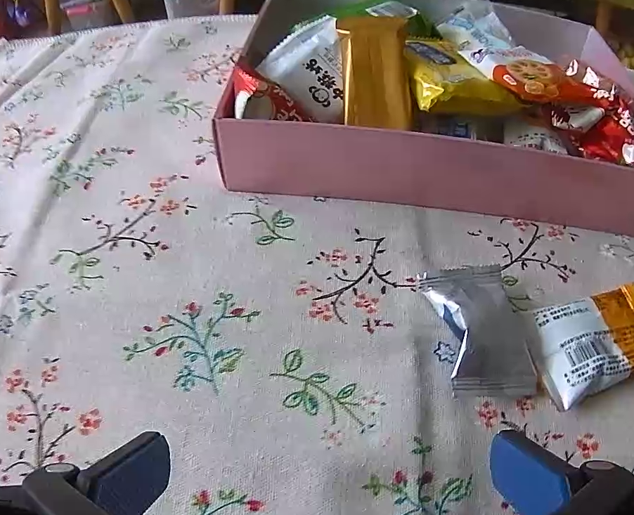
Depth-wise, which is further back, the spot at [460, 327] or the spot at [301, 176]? My answer is the spot at [301, 176].
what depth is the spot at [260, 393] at 187 mm.
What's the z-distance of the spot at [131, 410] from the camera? Estimated at 182 mm.
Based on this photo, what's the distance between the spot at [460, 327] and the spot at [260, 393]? I'd say 78 mm.
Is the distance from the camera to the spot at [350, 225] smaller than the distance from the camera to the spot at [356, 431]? No.
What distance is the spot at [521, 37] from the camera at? Roughly 349 mm.
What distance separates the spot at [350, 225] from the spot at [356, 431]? About 100 mm, straight-line.
